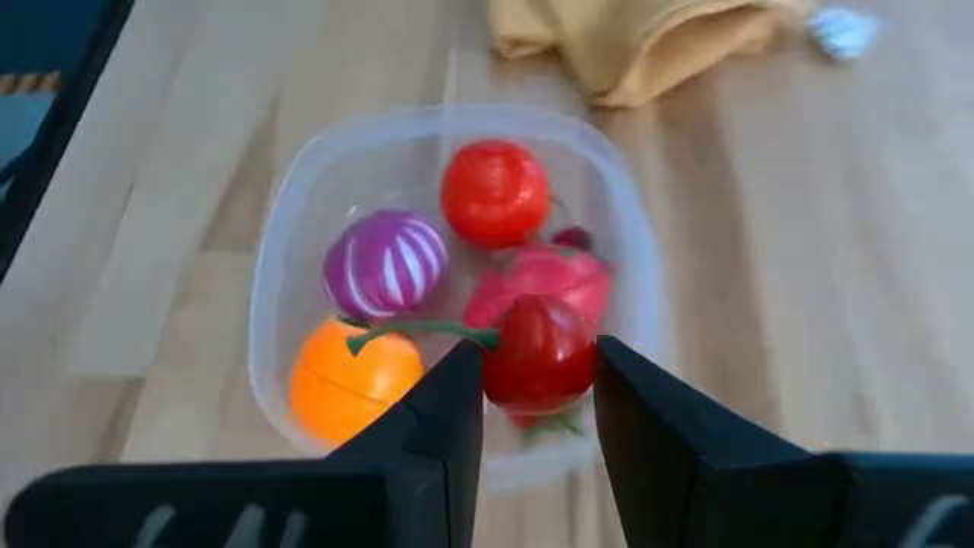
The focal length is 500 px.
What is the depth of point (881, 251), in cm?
27.0
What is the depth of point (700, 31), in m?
0.30
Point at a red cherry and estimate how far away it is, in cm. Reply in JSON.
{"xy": [539, 353], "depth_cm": 9.6}
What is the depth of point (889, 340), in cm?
25.0
